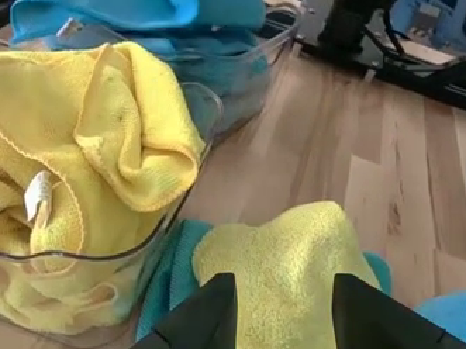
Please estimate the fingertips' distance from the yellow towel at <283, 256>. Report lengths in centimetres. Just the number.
17.7
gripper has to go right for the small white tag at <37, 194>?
no
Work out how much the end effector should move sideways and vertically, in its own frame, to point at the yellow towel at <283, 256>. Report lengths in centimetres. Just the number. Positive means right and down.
(1.1, 6.5)
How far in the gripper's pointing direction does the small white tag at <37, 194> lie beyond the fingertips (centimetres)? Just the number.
9.4
